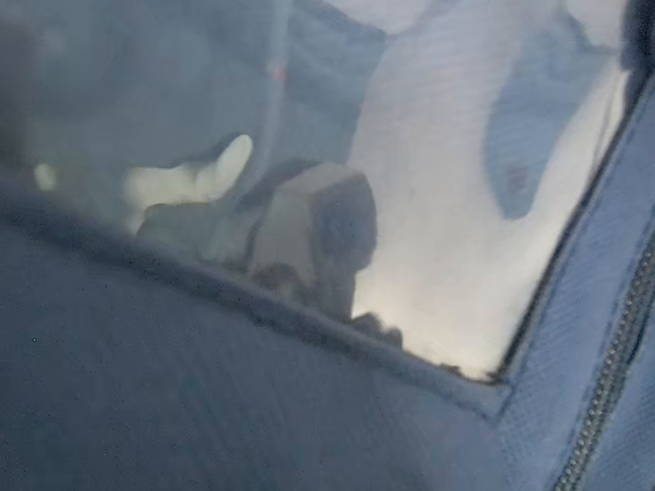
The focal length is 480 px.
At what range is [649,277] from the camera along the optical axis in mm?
98

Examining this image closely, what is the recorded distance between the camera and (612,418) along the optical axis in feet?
0.339

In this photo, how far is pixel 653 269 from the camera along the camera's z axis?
0.320ft

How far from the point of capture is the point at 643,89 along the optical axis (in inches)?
3.40
